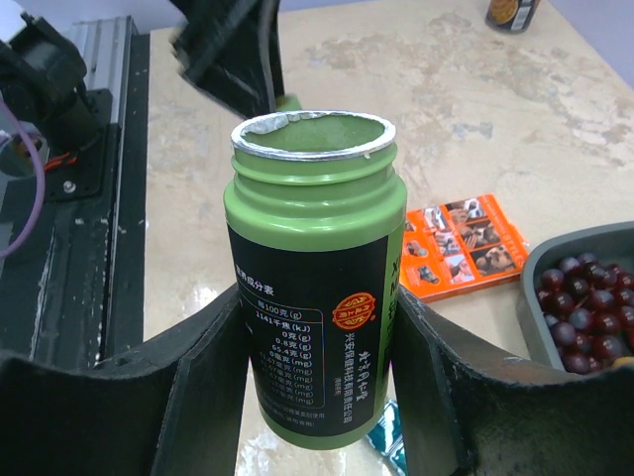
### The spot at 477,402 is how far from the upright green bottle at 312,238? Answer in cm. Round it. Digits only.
5

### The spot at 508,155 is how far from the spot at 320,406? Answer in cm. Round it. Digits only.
49

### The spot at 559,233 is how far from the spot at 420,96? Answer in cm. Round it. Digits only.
27

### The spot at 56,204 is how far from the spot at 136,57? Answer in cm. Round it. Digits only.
30

